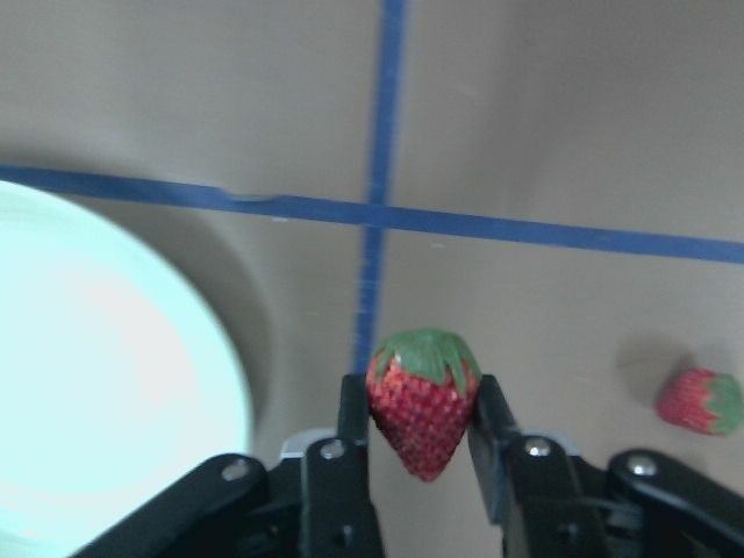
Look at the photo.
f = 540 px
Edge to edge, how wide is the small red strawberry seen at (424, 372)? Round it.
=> Looks like 3 cm.
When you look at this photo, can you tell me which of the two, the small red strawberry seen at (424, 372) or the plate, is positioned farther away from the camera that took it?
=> The plate.
